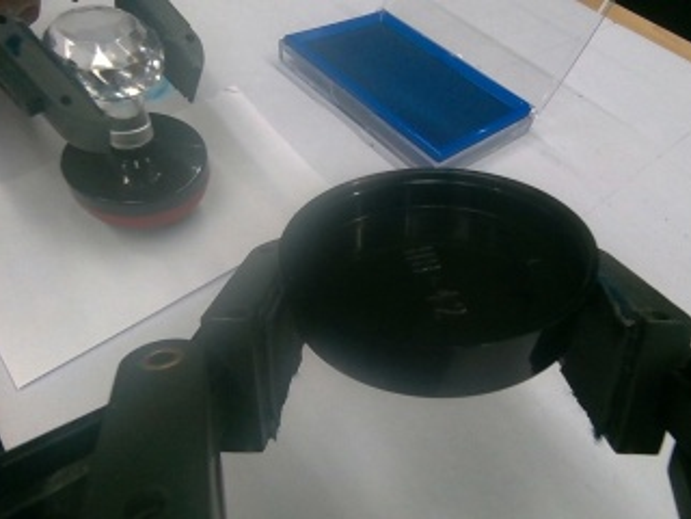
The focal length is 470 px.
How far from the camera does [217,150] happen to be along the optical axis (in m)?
0.24

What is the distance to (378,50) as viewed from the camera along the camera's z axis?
0.29m

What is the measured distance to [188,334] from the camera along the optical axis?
17.8cm

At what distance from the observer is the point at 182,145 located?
18.7cm

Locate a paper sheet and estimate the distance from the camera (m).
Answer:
(68, 282), 0.188 m

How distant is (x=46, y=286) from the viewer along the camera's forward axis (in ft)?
0.61

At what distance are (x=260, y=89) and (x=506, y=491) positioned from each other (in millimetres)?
240

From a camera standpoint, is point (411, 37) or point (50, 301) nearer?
point (50, 301)

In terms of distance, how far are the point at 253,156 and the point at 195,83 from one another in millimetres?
71

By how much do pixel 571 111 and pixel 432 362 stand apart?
29.4 centimetres

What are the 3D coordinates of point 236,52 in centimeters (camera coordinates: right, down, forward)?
(-6.7, -12.9, 29.9)

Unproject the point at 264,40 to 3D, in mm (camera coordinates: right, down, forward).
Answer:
(-52, -144, 312)

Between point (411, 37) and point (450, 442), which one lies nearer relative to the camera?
point (450, 442)

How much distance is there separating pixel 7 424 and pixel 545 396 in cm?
18.1

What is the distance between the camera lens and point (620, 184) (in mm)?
255

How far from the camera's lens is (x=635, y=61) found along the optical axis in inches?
13.83

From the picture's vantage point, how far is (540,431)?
16.3 cm

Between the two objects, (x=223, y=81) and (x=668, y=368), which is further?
(x=223, y=81)

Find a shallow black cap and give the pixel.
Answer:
(437, 286)
